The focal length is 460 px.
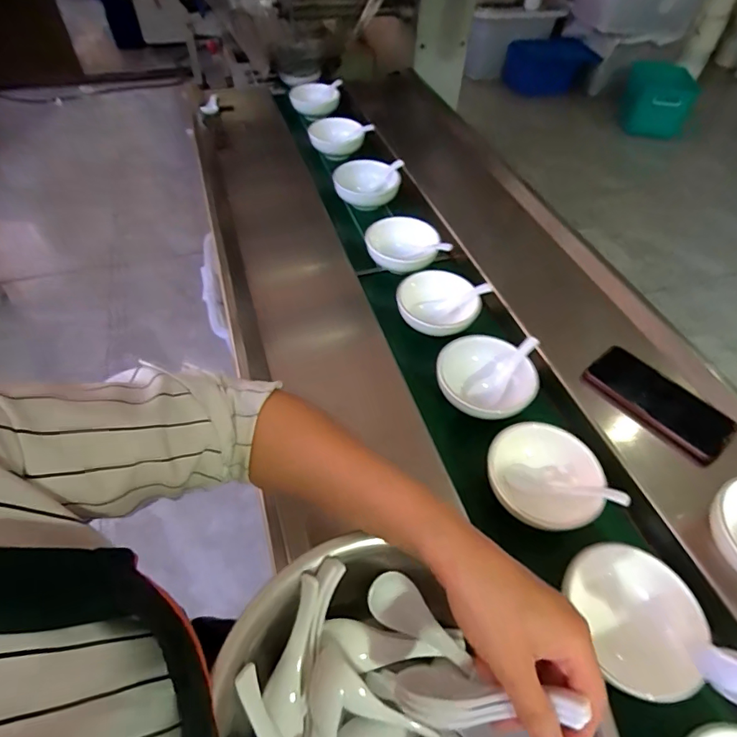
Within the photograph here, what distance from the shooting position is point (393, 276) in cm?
76.6

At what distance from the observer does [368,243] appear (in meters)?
0.736

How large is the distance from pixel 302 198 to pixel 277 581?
124.5 centimetres

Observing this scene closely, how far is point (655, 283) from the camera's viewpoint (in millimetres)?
2055

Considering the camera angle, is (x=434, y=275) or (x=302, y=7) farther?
(x=302, y=7)

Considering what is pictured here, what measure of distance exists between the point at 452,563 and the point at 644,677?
25.3cm

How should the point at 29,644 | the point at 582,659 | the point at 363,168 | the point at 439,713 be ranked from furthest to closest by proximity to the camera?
1. the point at 363,168
2. the point at 439,713
3. the point at 582,659
4. the point at 29,644

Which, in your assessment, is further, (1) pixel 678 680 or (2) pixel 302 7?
(2) pixel 302 7

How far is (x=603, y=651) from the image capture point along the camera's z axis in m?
0.408

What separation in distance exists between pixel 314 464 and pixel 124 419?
12.8cm

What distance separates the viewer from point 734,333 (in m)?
1.895

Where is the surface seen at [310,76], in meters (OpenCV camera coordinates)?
(-0.149, -0.755, 1.191)

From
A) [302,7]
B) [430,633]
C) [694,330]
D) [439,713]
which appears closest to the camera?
[439,713]

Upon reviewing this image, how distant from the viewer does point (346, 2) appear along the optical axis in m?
1.168

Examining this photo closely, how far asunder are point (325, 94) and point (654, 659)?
1.264 meters

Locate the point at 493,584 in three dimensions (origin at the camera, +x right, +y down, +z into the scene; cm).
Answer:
(7.1, 12.3, 26.1)

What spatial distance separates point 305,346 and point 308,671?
972 millimetres

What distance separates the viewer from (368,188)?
0.894m

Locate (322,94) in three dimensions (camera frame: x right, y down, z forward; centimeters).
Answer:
(-11.8, -69.4, 116.8)

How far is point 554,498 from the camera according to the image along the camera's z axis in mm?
480

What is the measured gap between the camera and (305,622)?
0.316 m

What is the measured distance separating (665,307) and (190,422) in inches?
85.94

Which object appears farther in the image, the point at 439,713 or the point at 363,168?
the point at 363,168
